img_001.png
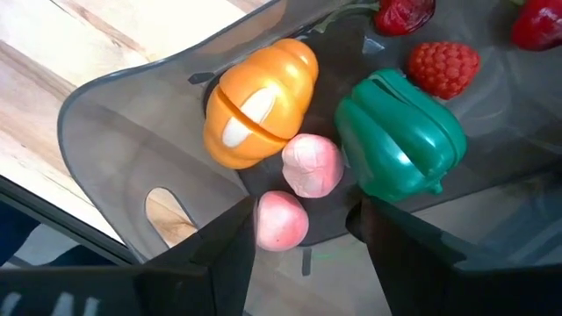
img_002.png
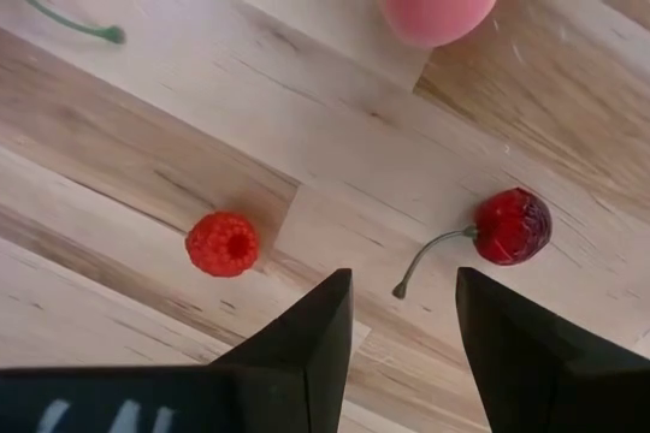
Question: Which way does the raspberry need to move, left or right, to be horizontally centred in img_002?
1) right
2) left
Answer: 1

